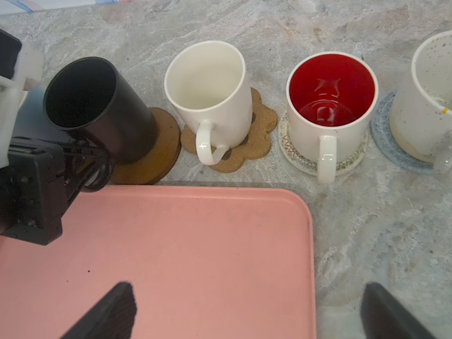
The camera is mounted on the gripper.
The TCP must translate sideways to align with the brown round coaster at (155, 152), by four inches to the left.
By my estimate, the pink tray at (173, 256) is twelve inches from the camera.
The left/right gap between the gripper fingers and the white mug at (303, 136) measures two inches to the right.
